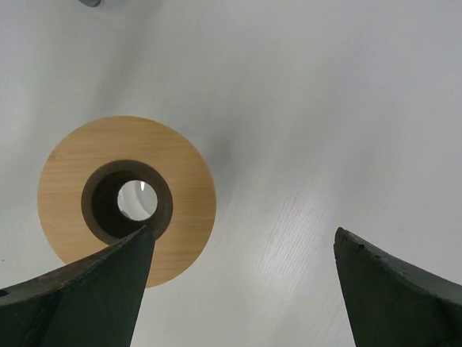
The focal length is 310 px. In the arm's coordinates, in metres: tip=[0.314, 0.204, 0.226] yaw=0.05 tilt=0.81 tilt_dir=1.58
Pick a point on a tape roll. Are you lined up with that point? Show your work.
Tape roll: pixel (112, 151)
Spot straight below the gripper: (237, 199)
Error right in the picture: about -0.087 m
Error up in the picture: about 0.043 m
Picture right, in the arm's axes = (cos(yaw), sin(yaw)) = (cos(0.05), sin(0.05)) = (0.999, 0.050)
Picture up, in the arm's axes = (-sin(yaw), cos(yaw)) = (-0.050, 0.999)
Move = error right * picture right + error up * picture up = -0.087 * (0.999, 0.050) + 0.043 * (-0.050, 0.999) = (-0.089, 0.039) m
Goal = tip + move = (0.314, 0.204) + (-0.089, 0.039) = (0.225, 0.243) m
Length of the move = sqrt((-0.089)^2 + 0.039^2) = 0.097 m
Lined up (within 0.02 m)? 0.097 >= 0.02, so no
